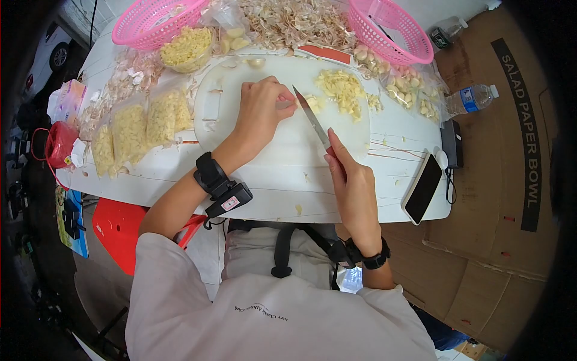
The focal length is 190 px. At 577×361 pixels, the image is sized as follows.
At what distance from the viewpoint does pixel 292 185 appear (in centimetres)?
30.2

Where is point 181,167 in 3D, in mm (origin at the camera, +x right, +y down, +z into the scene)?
(-172, -22, 275)

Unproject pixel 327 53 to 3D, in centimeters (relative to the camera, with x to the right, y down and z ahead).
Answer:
(8.7, -25.7, 30.0)

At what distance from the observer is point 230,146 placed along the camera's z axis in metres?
0.235

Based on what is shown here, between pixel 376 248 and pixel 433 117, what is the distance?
15.07 inches

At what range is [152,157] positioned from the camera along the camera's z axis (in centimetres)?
26.6

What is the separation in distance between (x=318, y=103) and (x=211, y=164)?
20.9 cm

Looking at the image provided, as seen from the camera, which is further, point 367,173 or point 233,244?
point 233,244

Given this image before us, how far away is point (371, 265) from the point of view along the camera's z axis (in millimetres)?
245

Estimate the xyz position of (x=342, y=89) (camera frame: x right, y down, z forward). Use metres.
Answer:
(0.108, -0.166, 0.295)

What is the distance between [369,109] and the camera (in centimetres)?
32.3

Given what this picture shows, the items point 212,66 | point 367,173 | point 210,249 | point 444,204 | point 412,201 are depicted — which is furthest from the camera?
point 210,249

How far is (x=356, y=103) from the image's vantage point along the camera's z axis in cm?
29.9

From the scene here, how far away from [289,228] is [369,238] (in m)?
0.209

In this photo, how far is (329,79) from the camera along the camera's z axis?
300 mm

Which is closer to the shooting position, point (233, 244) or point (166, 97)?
point (166, 97)

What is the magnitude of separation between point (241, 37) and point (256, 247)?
434mm

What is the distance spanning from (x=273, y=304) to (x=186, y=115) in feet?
1.059

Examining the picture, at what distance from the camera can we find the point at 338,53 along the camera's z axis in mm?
301

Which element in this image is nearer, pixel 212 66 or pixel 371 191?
pixel 371 191

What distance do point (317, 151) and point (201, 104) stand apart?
0.218 metres

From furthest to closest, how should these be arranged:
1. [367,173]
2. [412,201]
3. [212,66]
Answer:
1. [412,201]
2. [212,66]
3. [367,173]

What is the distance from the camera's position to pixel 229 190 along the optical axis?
0.252 m
